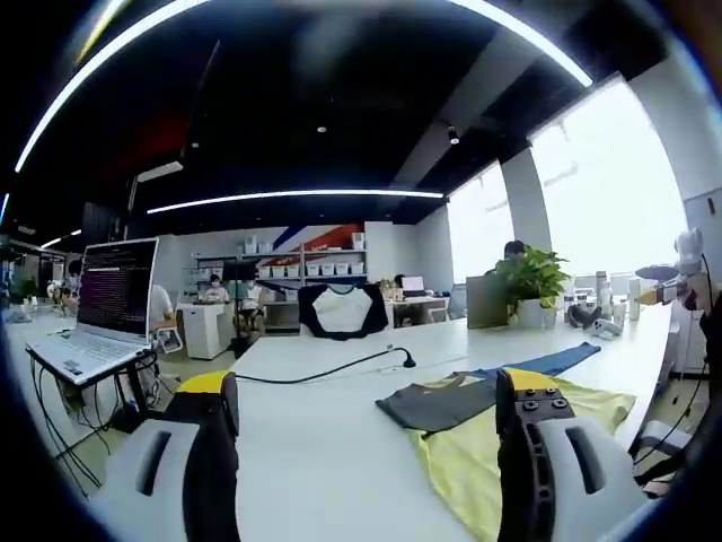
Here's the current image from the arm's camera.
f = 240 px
Question: Length of the straight line joining the point at (354,351) and the point at (472,119) (m)? Roughly is fine. Number only.
Answer: 2.8

Question: how far away is the point at (377,273) from the camera in this shot
(Unit: m) Roughly is fine. Number only.
Answer: 5.5

Question: I need to know which is nearer the camera, the point at (362,308) or the point at (354,351).
Answer: point at (354,351)

